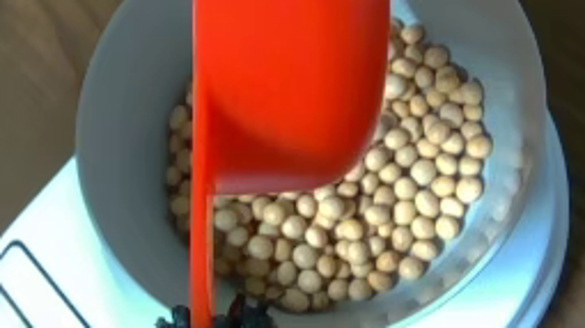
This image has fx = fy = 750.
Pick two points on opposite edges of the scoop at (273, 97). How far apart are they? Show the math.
Actual size ~ 2.9 cm
Endpoints: (193, 96), (382, 100)
Size in pixels = sqrt((382 - 193)**2 + (100 - 96)**2) = 189 px
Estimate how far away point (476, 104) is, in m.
0.205
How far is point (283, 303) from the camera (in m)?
0.207
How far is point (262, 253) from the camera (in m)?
0.209
